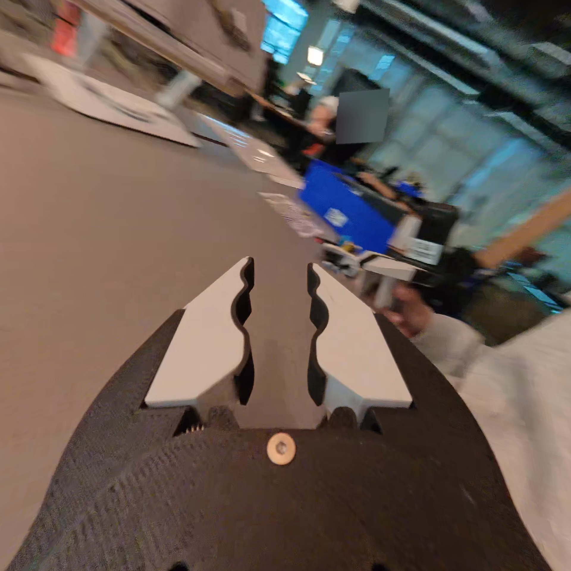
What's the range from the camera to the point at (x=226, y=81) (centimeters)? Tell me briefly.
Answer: Estimated at 42.6 centimetres.
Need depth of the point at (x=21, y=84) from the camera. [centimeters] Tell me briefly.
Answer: The point at (x=21, y=84) sits about 32.0 centimetres away.
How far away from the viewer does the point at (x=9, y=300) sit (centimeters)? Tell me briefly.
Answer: It's about 15.5 centimetres away.
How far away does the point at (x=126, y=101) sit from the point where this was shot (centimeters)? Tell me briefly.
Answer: 44.7 centimetres from the camera.
